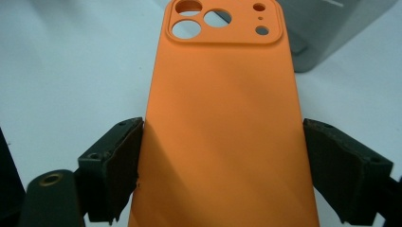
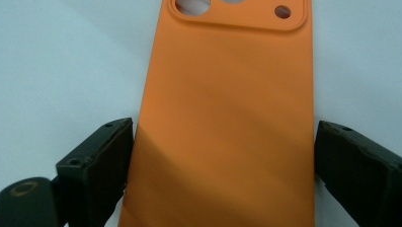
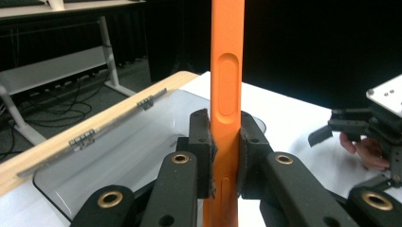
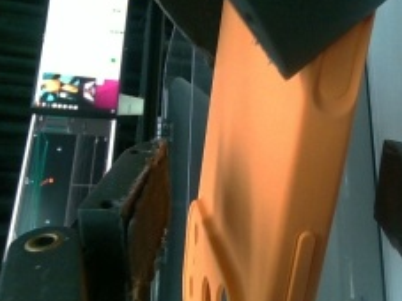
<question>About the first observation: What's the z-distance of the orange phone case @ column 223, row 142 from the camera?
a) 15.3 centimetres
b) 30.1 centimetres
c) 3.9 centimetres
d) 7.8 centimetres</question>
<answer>d)</answer>
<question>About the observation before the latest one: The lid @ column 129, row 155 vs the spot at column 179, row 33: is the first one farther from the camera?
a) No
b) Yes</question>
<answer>a)</answer>
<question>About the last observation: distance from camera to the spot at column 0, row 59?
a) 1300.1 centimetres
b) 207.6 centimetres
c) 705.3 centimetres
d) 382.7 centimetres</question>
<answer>b)</answer>
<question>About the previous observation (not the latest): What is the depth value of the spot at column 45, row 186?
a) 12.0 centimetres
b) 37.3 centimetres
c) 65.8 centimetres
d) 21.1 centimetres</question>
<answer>d)</answer>
